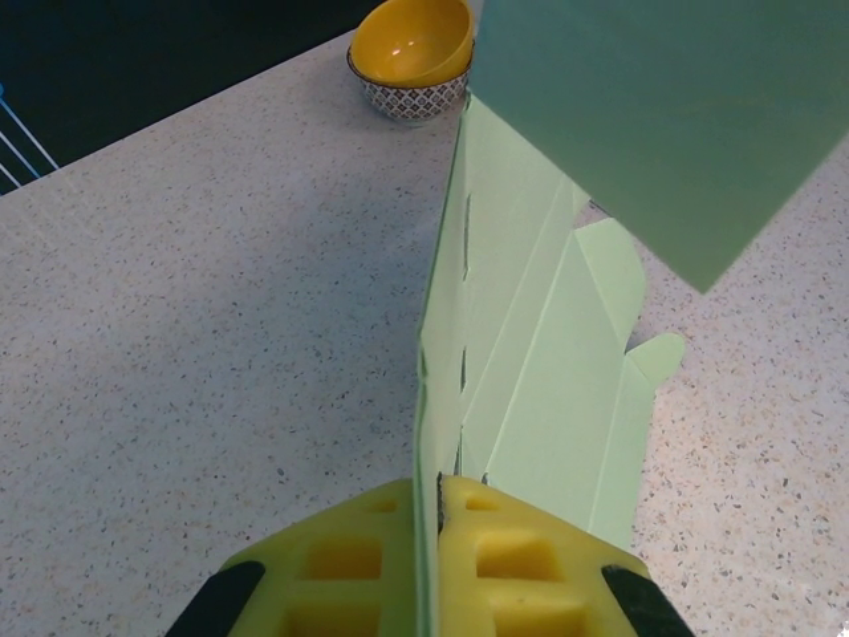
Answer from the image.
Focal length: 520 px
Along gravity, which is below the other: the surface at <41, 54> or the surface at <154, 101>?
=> the surface at <154, 101>
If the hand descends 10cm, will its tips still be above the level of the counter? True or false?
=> true
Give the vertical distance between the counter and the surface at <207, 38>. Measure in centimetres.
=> 5.3cm
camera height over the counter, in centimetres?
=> 31.6cm
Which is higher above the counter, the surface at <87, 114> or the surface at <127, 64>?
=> the surface at <127, 64>
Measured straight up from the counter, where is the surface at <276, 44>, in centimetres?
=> 1.8cm
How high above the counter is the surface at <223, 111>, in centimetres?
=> 0.0cm
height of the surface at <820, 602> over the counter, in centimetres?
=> 0.0cm
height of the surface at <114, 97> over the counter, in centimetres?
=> 3.8cm
